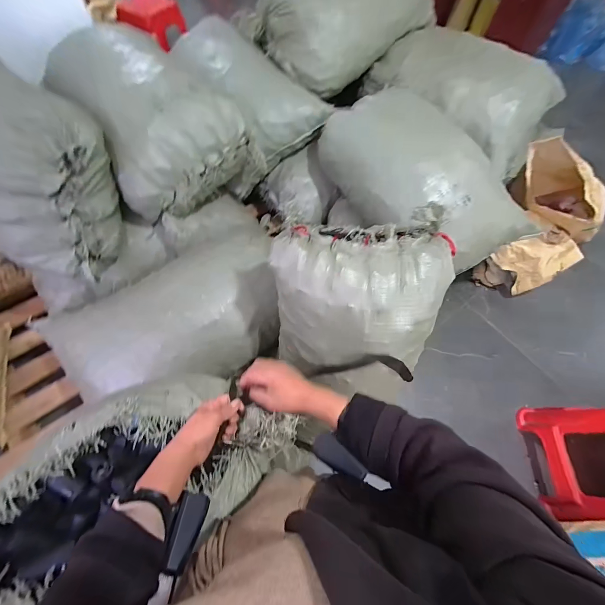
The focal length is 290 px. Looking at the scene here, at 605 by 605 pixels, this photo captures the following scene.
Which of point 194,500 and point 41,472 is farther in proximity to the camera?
point 41,472

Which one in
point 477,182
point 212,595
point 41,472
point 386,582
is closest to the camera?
point 386,582

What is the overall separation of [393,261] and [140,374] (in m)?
0.747

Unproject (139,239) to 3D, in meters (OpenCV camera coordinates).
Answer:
(-0.598, -0.230, 1.061)

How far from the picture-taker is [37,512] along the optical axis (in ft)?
1.315

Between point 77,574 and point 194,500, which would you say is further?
point 194,500

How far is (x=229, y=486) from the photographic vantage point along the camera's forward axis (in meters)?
0.422

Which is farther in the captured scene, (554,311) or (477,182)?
(554,311)

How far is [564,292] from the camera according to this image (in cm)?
157.1

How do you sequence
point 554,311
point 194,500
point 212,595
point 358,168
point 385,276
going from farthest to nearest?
point 554,311 → point 358,168 → point 385,276 → point 194,500 → point 212,595

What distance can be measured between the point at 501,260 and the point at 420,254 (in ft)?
3.299

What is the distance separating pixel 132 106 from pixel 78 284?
2.070 ft

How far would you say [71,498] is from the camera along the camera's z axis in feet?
1.361

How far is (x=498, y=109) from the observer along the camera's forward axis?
1152mm

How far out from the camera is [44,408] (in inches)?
43.57

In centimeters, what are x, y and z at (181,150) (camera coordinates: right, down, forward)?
(-37.5, -47.0, 89.8)

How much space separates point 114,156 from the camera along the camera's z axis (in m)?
0.901

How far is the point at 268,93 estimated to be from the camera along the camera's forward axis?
3.615 feet

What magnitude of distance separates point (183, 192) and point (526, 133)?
4.578 ft

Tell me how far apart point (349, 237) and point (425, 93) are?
3.394 feet

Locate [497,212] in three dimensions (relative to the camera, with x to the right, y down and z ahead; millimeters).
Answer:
(654, -303, 973)

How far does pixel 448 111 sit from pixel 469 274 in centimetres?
82.1

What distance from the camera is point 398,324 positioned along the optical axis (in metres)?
0.644
